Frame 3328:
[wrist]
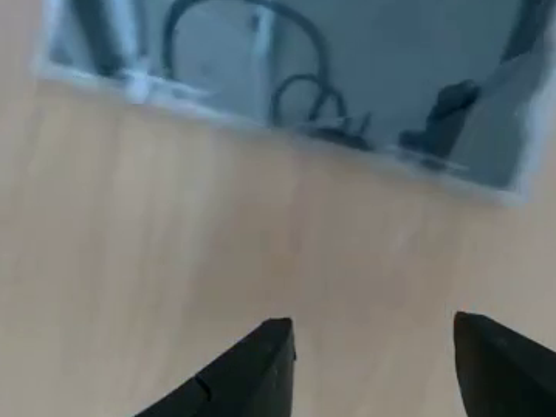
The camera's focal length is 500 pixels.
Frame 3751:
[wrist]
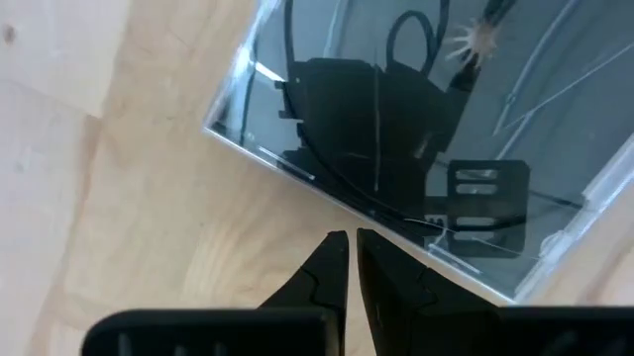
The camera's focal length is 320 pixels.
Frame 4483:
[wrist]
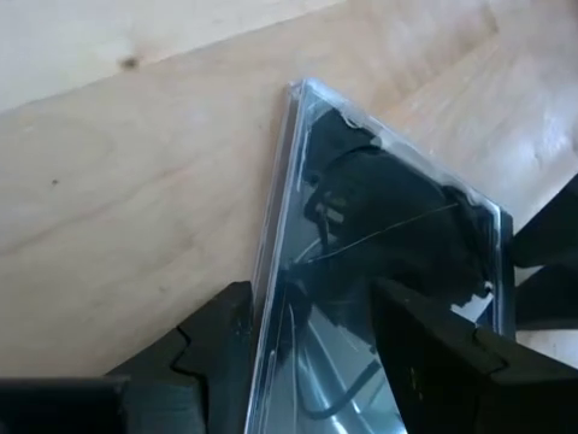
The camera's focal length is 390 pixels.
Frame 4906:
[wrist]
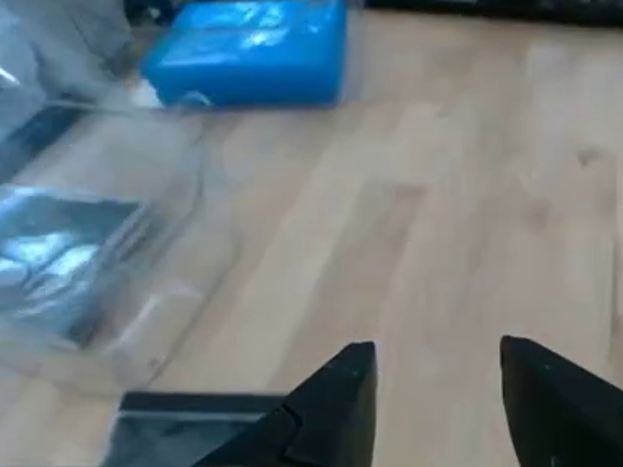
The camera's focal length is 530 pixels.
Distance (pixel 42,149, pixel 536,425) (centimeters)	52.4
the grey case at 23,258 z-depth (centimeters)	41.6
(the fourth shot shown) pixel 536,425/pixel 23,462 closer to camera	pixel 536,425
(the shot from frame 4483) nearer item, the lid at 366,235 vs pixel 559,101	lid at 366,235
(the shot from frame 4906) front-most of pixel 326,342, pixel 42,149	pixel 326,342
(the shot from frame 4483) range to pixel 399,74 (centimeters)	16.0
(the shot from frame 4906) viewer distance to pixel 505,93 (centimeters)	46.6
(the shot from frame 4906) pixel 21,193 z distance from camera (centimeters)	47.3
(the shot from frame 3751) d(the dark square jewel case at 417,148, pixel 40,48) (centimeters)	13.4
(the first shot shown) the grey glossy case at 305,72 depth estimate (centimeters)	13.0
